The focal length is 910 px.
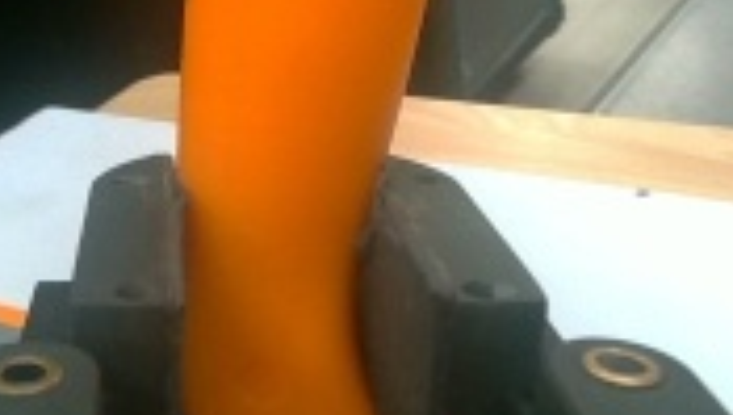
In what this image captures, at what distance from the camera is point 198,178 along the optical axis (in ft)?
0.303

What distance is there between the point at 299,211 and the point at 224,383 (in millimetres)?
20

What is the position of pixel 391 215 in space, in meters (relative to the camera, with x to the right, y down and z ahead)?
(0.002, 0.001, 0.094)

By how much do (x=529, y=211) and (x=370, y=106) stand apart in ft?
1.136

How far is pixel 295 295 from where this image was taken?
3.66 inches

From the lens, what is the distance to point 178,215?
91 mm

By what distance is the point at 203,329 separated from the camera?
0.094 m

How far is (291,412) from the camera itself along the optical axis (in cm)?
9.4

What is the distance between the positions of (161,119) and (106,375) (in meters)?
0.558

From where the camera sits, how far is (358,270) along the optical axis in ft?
0.320

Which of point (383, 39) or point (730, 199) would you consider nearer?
point (383, 39)

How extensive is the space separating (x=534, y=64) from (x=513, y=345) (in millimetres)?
2129

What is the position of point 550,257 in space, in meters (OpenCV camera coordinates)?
(0.074, 0.021, 0.398)

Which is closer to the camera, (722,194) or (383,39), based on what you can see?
(383,39)

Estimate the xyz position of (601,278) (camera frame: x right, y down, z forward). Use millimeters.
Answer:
(90, 29, 381)

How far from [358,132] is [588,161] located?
1.378 feet

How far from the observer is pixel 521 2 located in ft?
6.653

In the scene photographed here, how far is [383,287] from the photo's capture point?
0.303 ft

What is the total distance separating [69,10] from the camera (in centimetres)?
131.9

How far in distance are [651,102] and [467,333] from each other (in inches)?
76.49
